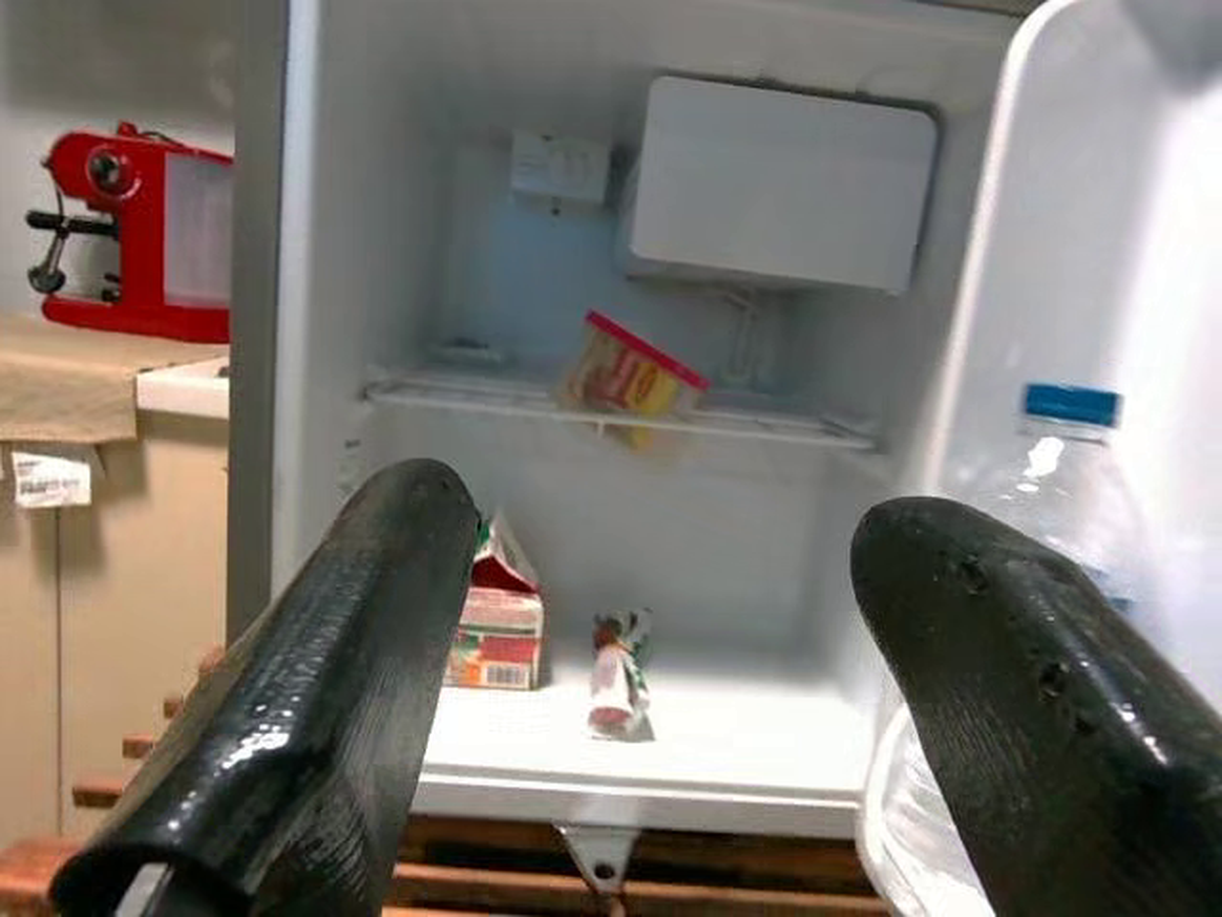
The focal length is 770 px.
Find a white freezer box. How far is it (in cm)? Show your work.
Position in the image: (772, 184)
Endpoints: (633, 171), (924, 211)
Span in pixels = sqrt((924 - 633)^2 + (211 - 171)^2) = 294 px
Actual span ≈ 17.3 cm
Depth = focal length * actual span / span in pixels = 770 * 17.3 / 294 = 45.3 cm
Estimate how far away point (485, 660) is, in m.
0.476
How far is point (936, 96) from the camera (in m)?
0.427
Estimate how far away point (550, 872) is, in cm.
42.0
